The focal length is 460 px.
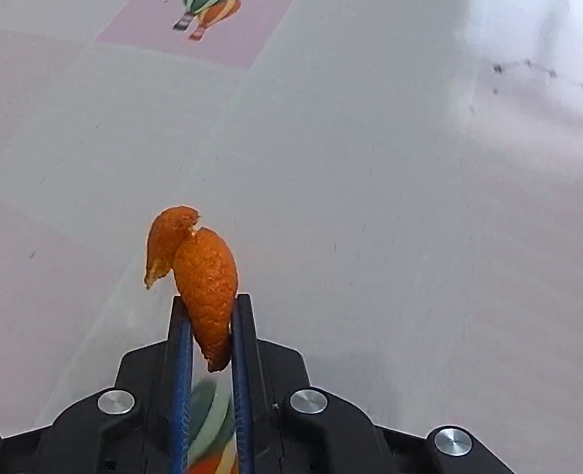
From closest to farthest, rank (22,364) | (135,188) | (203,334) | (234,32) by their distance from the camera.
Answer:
1. (203,334)
2. (22,364)
3. (135,188)
4. (234,32)

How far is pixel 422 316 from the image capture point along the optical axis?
0.482 feet

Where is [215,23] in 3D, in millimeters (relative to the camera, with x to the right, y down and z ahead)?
(-36, -107, 214)

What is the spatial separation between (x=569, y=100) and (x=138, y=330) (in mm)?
204

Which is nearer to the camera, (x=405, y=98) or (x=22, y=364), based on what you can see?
(x=22, y=364)

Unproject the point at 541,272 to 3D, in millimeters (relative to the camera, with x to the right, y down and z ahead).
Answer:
(90, 14, 149)

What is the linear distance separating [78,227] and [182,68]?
0.289 feet

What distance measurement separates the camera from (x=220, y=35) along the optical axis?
209 mm

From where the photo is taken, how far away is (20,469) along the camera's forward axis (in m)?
0.058

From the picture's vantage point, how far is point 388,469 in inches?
2.72

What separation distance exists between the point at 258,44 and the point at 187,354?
0.522ft

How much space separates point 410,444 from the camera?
0.076 meters

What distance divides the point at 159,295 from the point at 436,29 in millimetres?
174

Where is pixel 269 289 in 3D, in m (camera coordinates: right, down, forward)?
(-0.007, 0.018, 0.154)

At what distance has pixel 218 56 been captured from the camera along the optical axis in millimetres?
203

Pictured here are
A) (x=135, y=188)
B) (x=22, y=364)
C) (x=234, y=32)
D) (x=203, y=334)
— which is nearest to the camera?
(x=203, y=334)

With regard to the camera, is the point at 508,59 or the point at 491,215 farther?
the point at 508,59

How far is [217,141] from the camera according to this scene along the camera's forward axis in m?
0.182

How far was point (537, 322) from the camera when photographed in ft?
0.465

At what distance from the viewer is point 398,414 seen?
0.441 feet

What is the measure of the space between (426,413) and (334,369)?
0.108ft

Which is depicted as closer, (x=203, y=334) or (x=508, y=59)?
(x=203, y=334)

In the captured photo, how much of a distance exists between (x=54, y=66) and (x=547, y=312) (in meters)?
0.253
